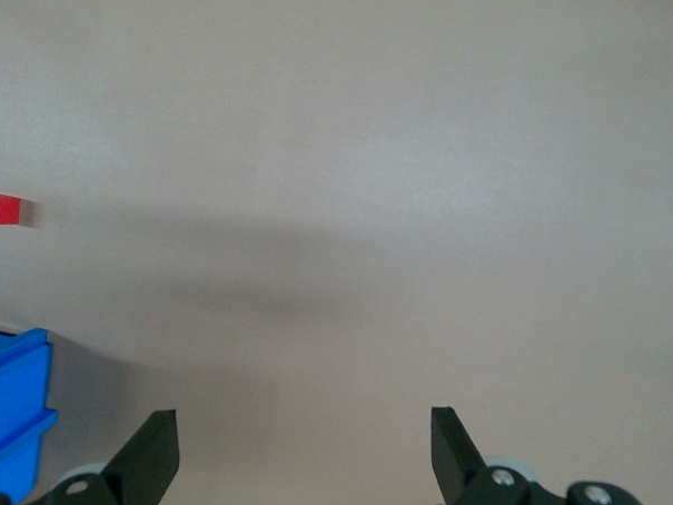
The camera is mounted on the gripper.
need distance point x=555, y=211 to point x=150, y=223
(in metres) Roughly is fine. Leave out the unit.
0.52
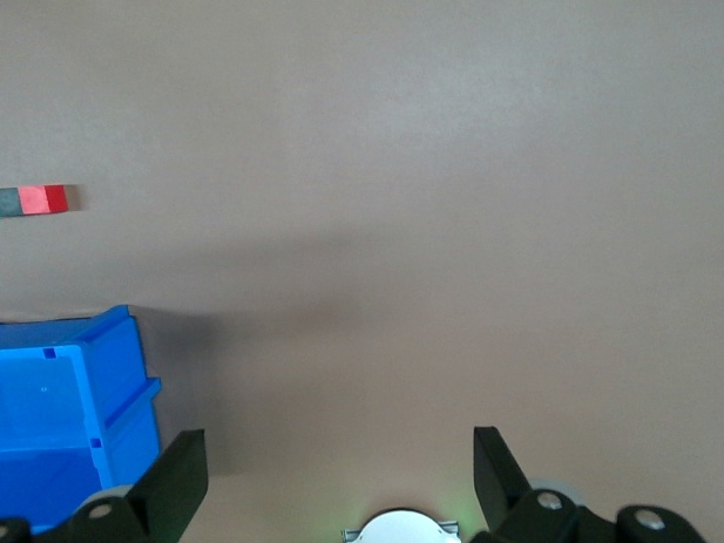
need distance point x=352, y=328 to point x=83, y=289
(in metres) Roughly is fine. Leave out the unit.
0.39
